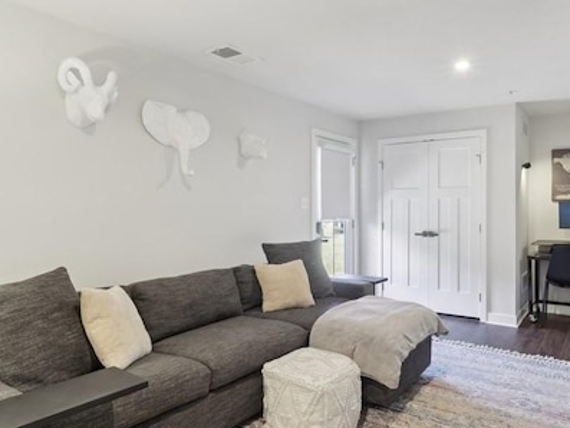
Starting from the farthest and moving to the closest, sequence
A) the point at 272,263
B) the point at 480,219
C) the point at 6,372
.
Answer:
the point at 480,219 > the point at 272,263 > the point at 6,372

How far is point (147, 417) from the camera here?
6.79 feet

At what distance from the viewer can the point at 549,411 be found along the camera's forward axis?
245 cm

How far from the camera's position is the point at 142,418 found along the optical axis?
6.73ft

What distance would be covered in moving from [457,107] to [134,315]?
385cm

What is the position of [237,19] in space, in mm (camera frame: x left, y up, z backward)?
(261, 1145, -2573)

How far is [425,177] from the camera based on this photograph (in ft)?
16.2

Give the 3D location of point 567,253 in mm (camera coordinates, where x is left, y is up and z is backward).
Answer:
(-3027, -424, -4159)

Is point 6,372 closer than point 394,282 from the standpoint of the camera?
Yes

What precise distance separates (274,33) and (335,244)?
2934 mm

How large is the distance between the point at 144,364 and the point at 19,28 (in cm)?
196

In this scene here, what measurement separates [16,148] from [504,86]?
3.73 meters

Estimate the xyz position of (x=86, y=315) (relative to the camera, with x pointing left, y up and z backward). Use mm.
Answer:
(972, -509, -2322)

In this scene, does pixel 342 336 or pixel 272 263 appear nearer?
pixel 342 336

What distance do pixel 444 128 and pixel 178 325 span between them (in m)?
3.62

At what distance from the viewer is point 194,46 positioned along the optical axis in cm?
307

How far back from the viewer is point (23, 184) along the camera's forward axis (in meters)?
2.62

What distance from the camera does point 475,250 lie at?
4558 mm

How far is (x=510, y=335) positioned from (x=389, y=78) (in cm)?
278

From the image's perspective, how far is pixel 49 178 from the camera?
2721mm

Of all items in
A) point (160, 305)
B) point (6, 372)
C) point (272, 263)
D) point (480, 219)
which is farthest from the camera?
point (480, 219)

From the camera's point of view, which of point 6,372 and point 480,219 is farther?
point 480,219

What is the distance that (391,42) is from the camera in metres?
2.76
